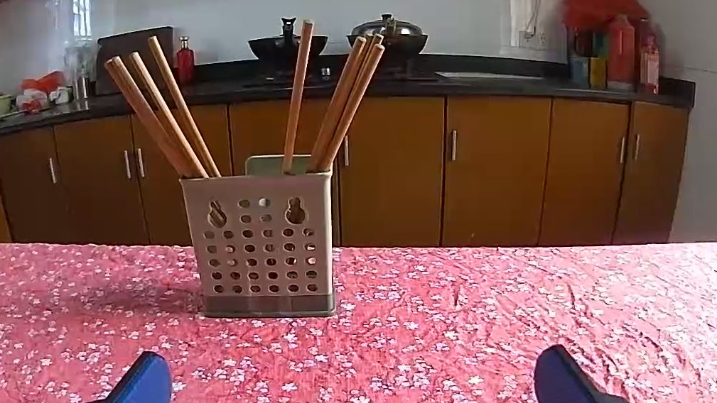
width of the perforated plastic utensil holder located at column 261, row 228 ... 12.8 cm
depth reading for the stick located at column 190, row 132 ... 33.5 cm
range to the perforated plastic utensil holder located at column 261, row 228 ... 38.1 cm
